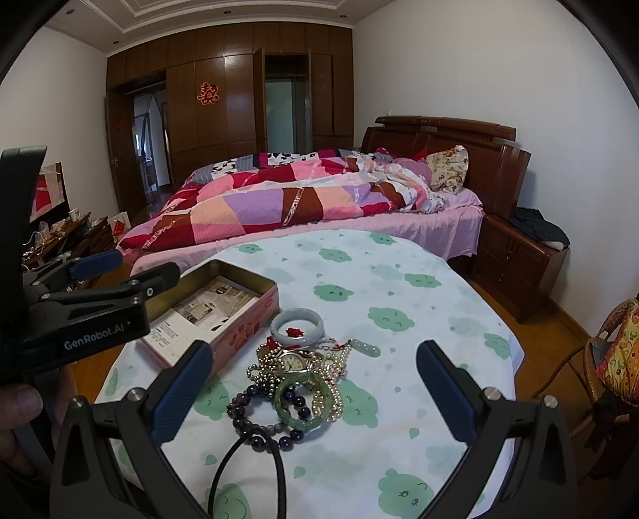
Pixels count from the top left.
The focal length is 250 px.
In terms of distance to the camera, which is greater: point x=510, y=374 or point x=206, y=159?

Point x=206, y=159.

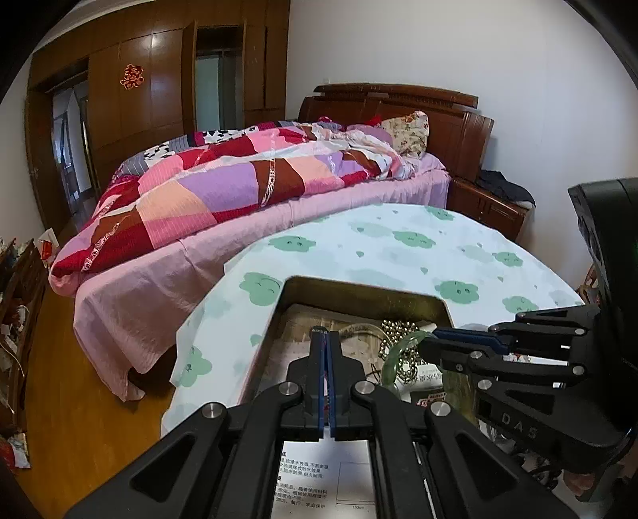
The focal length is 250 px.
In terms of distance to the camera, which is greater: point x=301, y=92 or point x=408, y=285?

Point x=301, y=92.

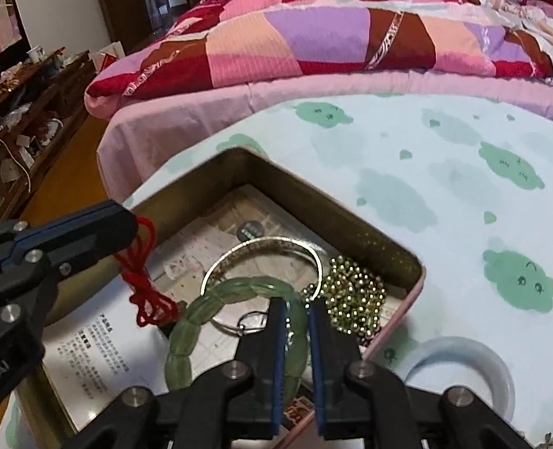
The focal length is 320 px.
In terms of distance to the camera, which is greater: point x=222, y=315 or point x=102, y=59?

Point x=102, y=59.

